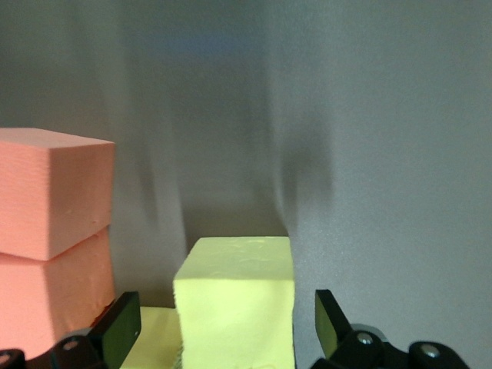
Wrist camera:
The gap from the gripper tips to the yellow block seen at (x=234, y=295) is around 2.5 cm.
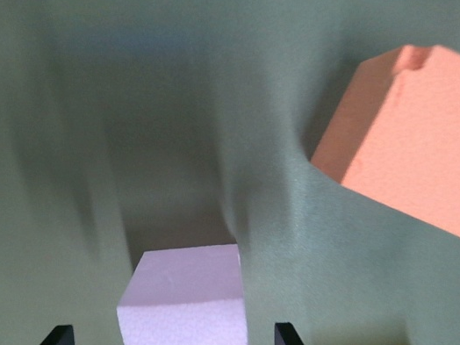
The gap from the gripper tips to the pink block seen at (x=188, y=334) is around 1.5 cm.
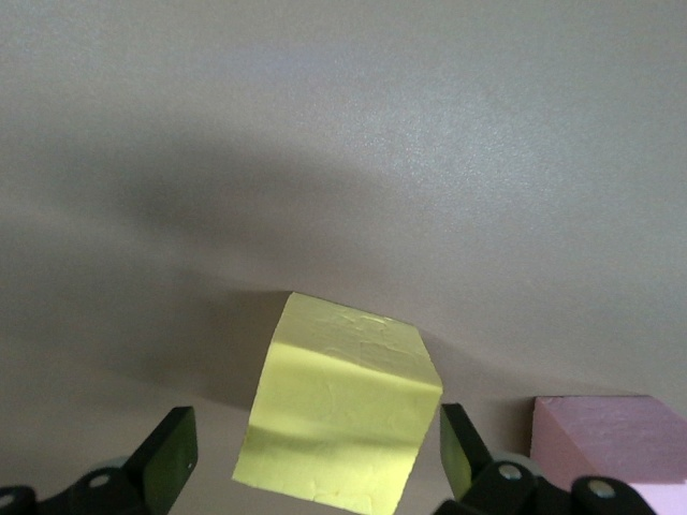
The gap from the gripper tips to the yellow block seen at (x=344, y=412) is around 2.9 cm.
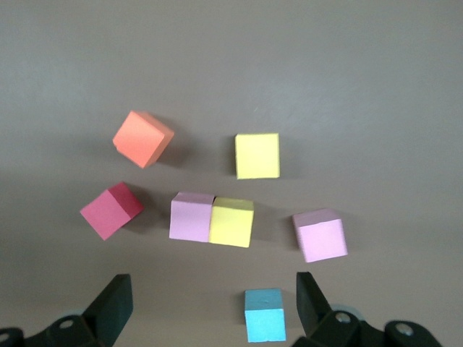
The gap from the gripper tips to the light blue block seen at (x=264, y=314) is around 32.4 cm.
